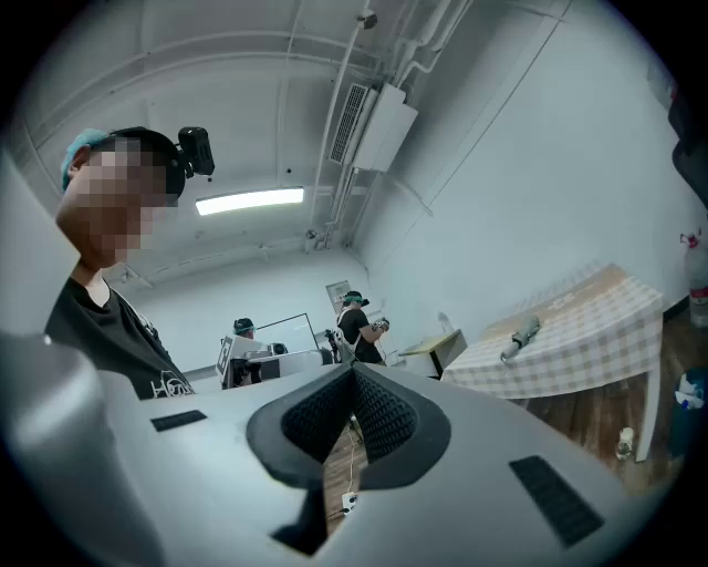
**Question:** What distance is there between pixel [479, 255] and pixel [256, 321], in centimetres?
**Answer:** 297.3

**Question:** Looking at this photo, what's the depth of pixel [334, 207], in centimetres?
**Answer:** 240.8

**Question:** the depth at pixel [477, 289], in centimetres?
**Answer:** 144.3

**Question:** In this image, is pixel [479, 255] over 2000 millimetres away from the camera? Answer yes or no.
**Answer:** No.

